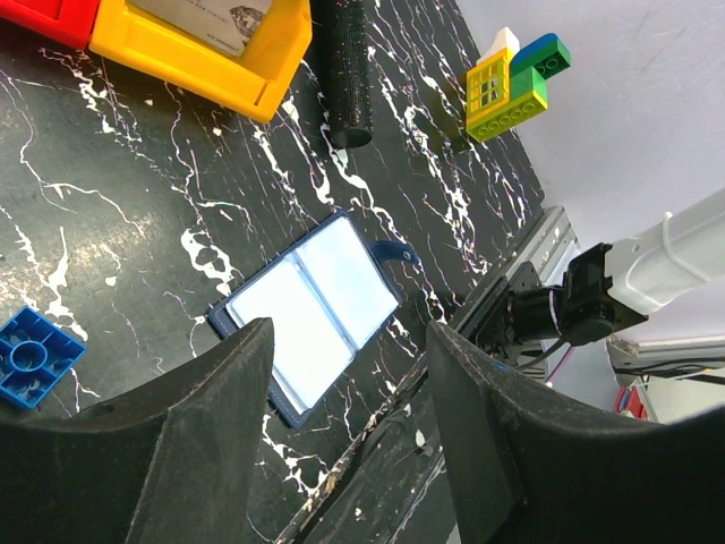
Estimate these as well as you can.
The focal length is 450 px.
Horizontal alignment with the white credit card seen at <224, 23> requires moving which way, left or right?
left
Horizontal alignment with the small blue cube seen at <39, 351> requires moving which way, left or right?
left
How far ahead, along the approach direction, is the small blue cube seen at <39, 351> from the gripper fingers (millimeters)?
around 16 millimeters
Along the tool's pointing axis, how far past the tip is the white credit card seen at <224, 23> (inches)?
around 10.5 inches
